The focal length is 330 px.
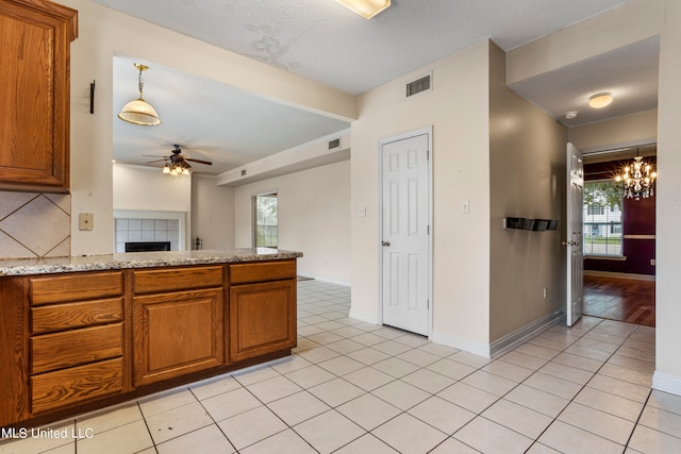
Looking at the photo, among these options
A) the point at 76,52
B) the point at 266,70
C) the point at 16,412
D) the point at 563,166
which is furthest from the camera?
the point at 563,166

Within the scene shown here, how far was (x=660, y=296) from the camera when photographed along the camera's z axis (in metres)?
2.28

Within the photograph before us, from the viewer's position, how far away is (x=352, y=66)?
3.28m

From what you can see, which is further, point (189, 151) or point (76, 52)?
point (189, 151)

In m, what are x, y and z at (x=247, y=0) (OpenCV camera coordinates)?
(-0.64, -1.57, 2.32)

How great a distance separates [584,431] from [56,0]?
4087 millimetres

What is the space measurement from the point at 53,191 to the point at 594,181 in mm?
9141

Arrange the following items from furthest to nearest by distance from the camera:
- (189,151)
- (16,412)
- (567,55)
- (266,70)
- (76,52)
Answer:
(189,151) → (266,70) → (567,55) → (76,52) → (16,412)

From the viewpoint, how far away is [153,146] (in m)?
6.18

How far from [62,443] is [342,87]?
368 centimetres

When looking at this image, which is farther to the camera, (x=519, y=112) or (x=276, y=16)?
(x=519, y=112)

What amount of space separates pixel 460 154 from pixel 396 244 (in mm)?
1123

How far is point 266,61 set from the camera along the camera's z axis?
3.13m

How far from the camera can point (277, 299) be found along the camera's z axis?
2.68 metres

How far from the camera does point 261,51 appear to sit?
2963mm

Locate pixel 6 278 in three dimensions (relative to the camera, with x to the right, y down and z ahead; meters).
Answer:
(-1.64, 0.25, 1.65)

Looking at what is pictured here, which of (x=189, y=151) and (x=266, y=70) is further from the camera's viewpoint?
(x=189, y=151)

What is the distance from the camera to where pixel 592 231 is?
25.2 ft

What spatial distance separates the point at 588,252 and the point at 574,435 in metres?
7.55

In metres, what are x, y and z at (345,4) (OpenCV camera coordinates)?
(0.03, -1.45, 2.18)

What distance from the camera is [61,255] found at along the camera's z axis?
2.18 meters

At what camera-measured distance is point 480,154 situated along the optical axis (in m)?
2.88

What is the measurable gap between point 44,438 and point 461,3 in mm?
3634
